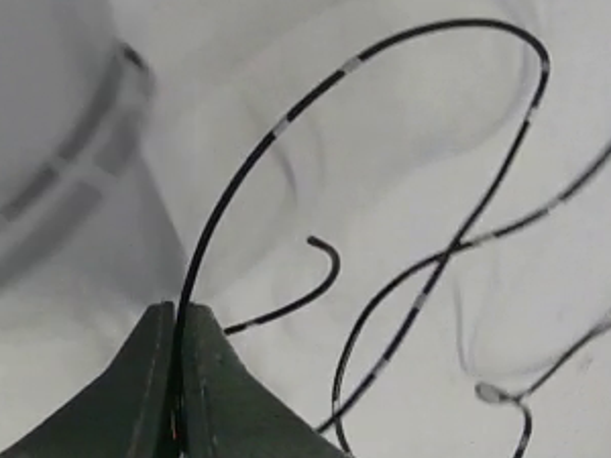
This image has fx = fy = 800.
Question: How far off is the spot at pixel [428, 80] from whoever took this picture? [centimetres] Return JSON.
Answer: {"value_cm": 15.3}

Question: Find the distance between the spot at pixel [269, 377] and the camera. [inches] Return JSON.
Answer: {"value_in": 7.6}

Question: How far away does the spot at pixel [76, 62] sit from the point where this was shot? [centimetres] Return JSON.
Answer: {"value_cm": 11.9}

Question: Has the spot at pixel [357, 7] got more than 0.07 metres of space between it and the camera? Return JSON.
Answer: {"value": true}

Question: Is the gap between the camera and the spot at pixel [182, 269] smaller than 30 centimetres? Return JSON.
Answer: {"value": true}

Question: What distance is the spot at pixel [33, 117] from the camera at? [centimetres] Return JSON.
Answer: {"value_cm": 12.2}

